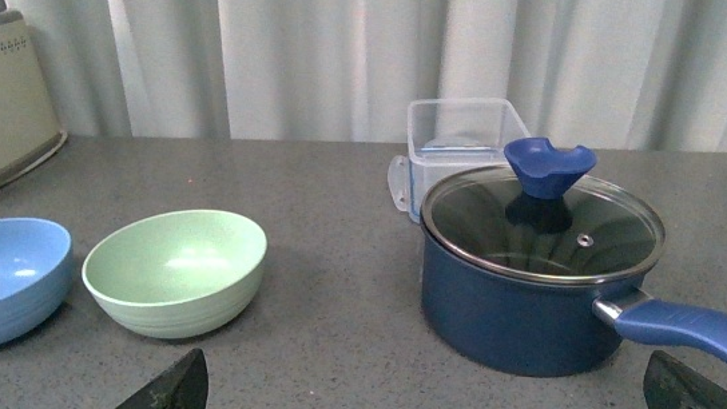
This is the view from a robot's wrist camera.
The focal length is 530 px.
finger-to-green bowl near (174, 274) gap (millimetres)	399
